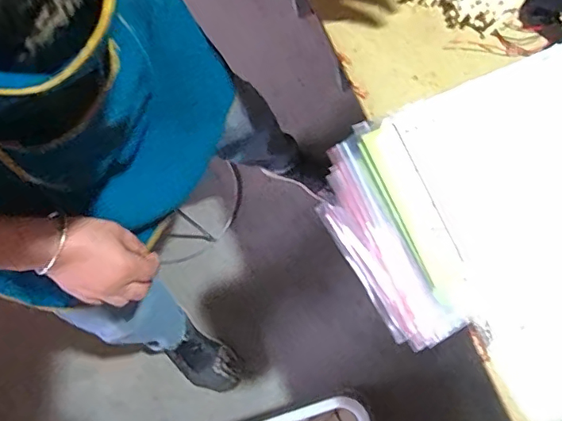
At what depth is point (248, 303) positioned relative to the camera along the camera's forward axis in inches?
49.34

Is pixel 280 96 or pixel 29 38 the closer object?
pixel 29 38

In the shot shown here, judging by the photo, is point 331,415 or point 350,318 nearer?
point 331,415

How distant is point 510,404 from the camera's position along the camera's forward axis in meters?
0.422

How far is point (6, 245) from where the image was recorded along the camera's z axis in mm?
493

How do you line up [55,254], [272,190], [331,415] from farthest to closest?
[272,190] > [331,415] > [55,254]

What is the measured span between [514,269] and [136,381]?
3.457 feet

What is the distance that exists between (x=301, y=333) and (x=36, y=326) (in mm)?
646

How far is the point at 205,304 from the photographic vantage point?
1248 millimetres

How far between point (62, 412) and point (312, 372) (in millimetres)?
596

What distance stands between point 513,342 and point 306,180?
841mm

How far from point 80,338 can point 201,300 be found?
315mm

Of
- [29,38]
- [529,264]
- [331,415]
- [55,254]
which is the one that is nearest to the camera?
[29,38]

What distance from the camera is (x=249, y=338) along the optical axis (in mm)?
1225

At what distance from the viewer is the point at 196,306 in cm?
124.2

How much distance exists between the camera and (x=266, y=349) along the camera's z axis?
1.215 meters

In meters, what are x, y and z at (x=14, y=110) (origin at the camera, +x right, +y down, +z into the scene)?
(-0.217, -0.083, 0.442)

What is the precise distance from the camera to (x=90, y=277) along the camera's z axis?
0.566 metres

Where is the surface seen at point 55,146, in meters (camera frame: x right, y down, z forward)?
(-0.203, -0.060, 0.485)

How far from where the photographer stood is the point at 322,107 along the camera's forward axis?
1327mm

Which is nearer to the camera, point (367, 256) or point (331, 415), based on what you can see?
point (367, 256)

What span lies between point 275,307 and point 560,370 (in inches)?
34.57

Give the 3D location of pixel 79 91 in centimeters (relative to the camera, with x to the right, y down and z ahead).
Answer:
(-17.2, -10.4, 45.5)
